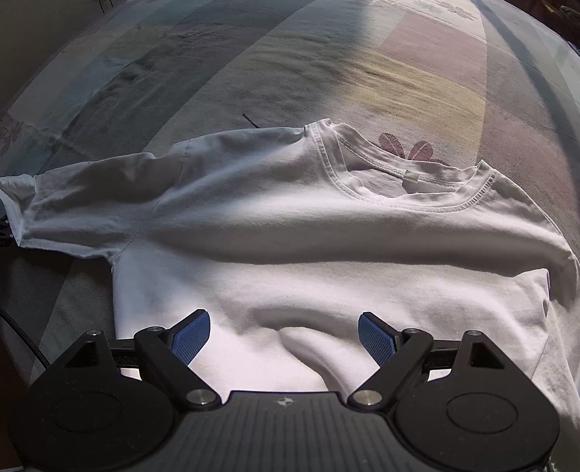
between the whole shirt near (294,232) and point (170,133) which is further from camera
point (170,133)
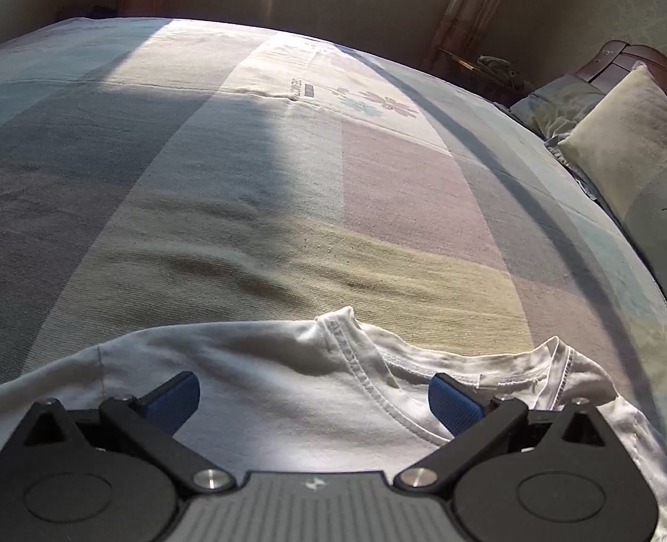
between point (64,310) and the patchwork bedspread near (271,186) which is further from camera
patchwork bedspread near (271,186)
